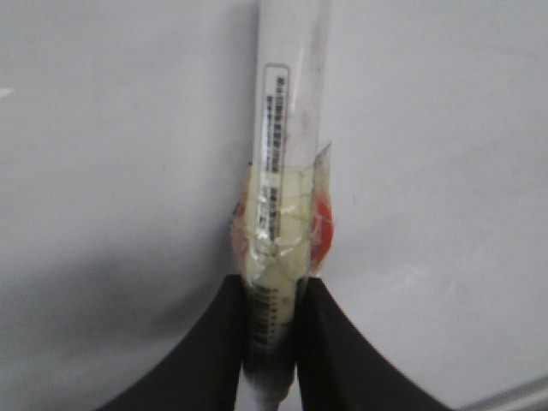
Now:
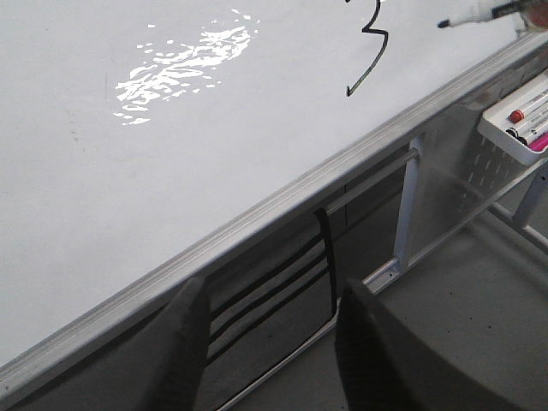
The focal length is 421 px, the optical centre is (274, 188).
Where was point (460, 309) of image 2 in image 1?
out of view
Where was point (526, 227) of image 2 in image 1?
out of view
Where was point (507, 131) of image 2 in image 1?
out of view
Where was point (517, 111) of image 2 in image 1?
out of view
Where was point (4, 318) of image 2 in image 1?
out of view
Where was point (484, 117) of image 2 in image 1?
out of view
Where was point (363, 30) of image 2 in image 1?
out of view
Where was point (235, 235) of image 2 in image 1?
out of view
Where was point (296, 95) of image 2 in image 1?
out of view
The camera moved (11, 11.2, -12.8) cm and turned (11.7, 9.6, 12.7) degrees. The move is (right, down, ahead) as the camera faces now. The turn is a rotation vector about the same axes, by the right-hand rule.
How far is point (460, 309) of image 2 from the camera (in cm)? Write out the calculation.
In image 1: out of view, so can't triangulate
Depth ≈ 108.1 cm
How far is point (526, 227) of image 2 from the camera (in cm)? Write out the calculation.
In image 1: out of view, so can't triangulate
Depth ≈ 106.4 cm
